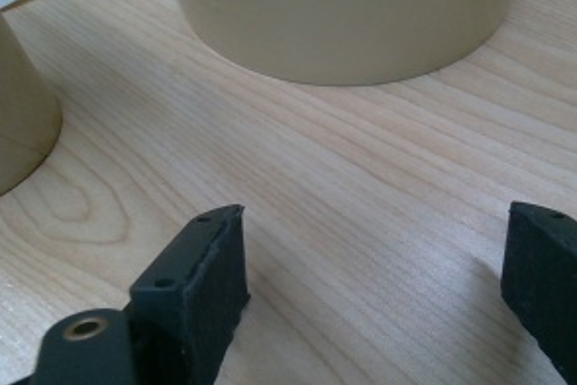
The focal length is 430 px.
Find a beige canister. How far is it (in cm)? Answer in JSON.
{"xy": [316, 24], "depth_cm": 12.1}
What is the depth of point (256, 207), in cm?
11.8
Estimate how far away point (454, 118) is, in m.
0.133
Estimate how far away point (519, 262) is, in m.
0.083
